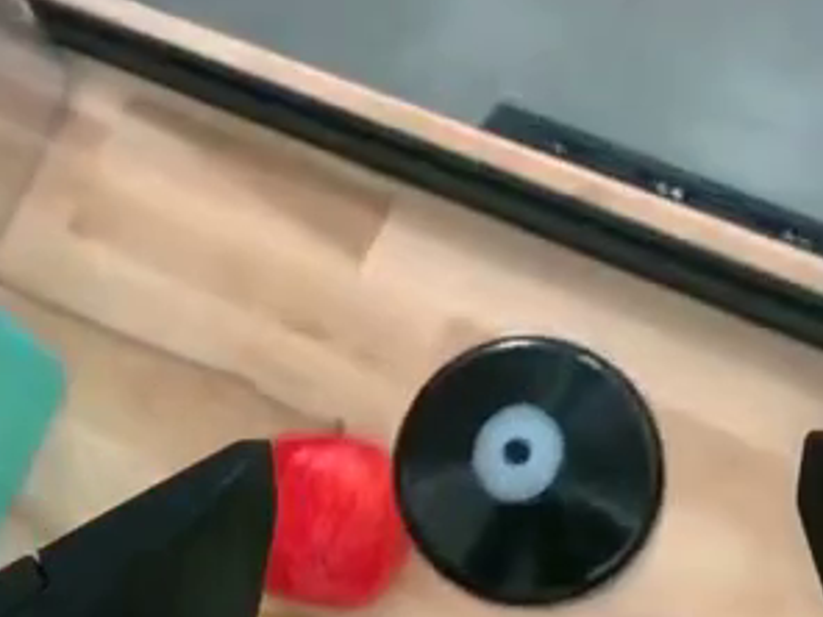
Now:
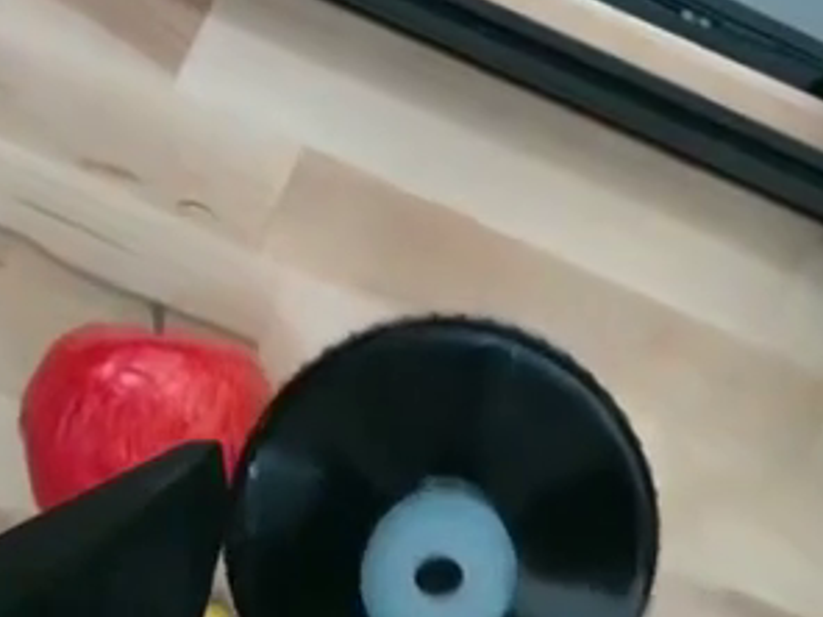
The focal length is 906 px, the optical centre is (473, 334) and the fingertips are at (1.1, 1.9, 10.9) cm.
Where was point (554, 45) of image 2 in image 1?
[643, 235]
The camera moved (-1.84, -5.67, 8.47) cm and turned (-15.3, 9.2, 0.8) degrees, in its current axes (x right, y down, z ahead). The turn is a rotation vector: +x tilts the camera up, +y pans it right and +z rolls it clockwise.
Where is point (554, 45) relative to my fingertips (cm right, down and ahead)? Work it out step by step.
In image 1: (643, 235)
Lens distortion: small
Without the rotation = (643, 235) rotated by (15.3, -9.2, -0.8) degrees = (498, -21)
Shift in y = -21 - 45 = -66 px
Pixels from centre = -21 - 334 = -355 px
Depth = (focal length * move down - pixels from centre * move ahead) / shift = (906 * (-5.67) - (-355) * 8.47) / (-66) = (-5137.02 - (-3006.85)) / (-66) = -2130.17 / (-66) = 32.3 cm
Right of the camera = (x - centre x) * depth / focal length = (554 - 473) * 32.3 / 906 = 2.9 cm
Down from the camera = (y - centre y) * depth / focal length = (45 - 334) * 32.3 / 906 = -10.3 cm
From the fingertips = (right, down, depth) - fingertips = (2.9, -10.3, 32.3) - (1.1, 1.9, 10.9) = (1.8, -12.2, 21.4) cm
Is that point where the fingertips would close? no
